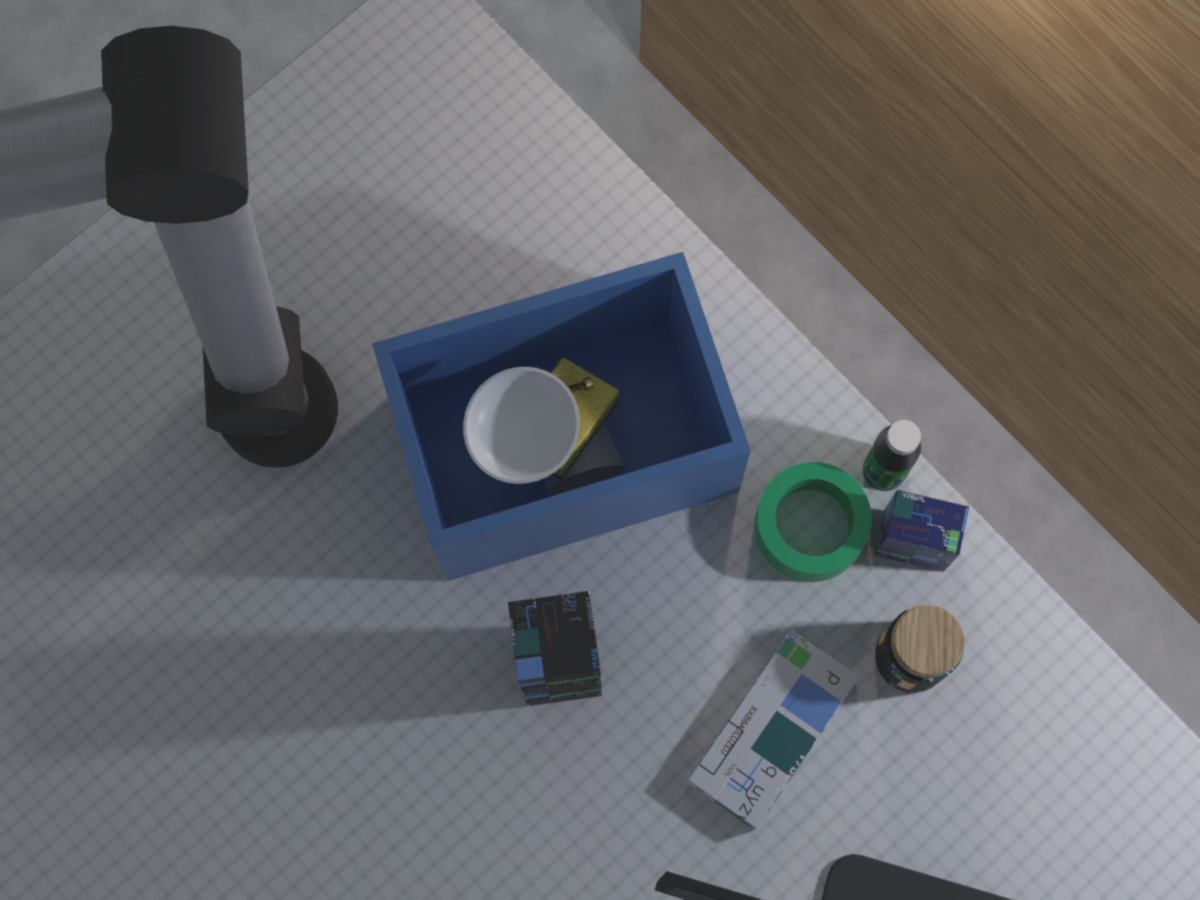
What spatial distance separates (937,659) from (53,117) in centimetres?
92.5

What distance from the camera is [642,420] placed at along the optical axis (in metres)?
1.899

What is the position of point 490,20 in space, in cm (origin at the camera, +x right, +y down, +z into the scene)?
(-11.6, -45.4, 201.0)

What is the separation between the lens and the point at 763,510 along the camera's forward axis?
1.830m

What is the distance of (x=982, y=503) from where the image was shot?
2646 mm

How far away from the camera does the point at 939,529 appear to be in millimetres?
1780

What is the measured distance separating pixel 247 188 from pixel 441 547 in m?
0.551

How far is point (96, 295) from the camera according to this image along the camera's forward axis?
1939mm

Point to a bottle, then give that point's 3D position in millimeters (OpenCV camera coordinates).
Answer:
(892, 456), at (273, 6, 1777)

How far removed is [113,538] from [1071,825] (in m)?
0.967

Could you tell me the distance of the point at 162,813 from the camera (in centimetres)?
181.2

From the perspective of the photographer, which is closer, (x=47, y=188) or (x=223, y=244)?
(x=47, y=188)

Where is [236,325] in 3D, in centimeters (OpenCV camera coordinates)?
(-29.3, -10.0, 153.5)

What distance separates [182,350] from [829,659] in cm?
71.6

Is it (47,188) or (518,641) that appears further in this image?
(518,641)

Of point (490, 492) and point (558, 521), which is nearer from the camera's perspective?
point (558, 521)

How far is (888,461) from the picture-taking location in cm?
178.6

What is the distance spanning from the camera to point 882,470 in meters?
1.813
